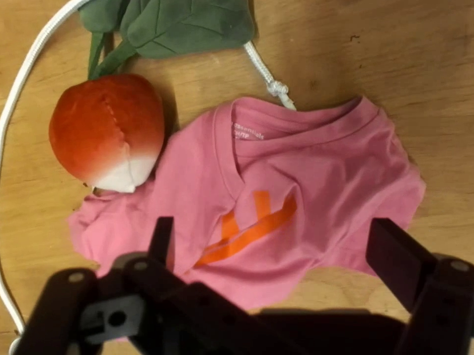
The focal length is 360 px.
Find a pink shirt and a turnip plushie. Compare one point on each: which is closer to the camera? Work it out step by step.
Pink shirt: pixel (192, 177), depth ≈ 25.5 cm
Turnip plushie: pixel (106, 128), depth ≈ 21.4 cm
Comparison: 21.4 < 25.5
Answer: turnip plushie
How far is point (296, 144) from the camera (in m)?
0.253
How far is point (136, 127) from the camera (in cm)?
22.2
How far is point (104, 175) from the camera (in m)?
0.232
